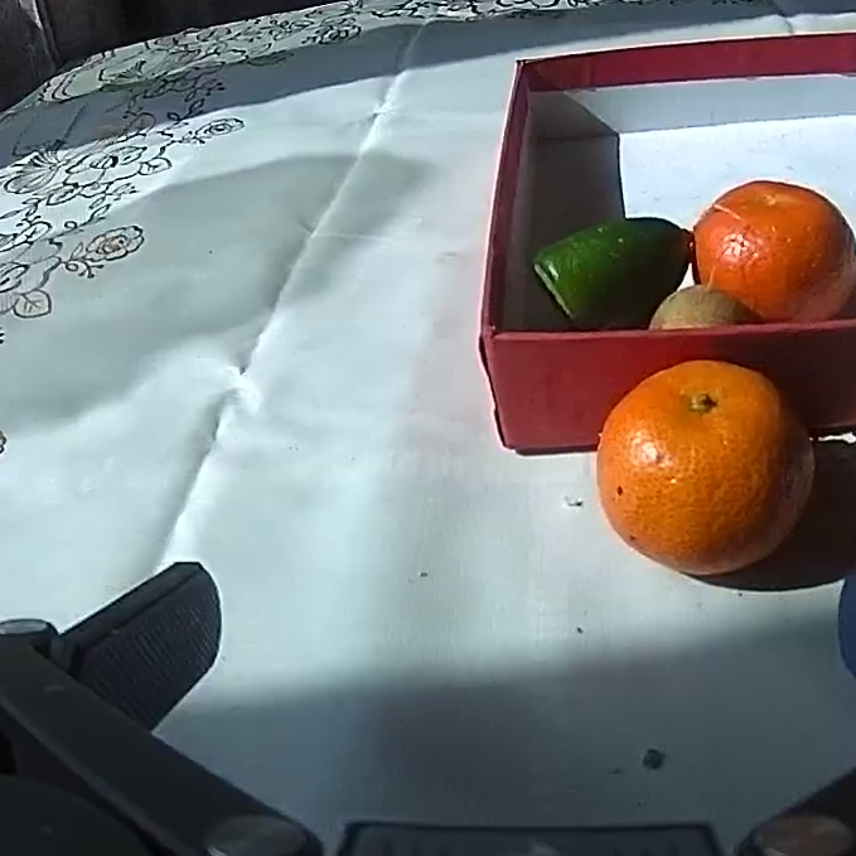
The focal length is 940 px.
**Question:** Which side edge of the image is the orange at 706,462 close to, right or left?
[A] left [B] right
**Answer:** B

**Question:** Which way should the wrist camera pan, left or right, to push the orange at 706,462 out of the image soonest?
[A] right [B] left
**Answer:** B

